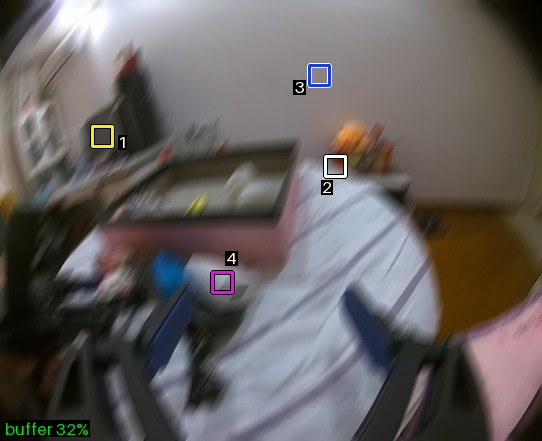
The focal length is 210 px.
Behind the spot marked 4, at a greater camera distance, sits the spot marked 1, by 96.9 centimeters.
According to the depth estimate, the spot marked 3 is 96.9 centimeters from the camera.
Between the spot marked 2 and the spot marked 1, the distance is 174.2 centimeters.
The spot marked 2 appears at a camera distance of 122.9 centimeters.
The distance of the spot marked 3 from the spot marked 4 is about 132.9 centimeters.
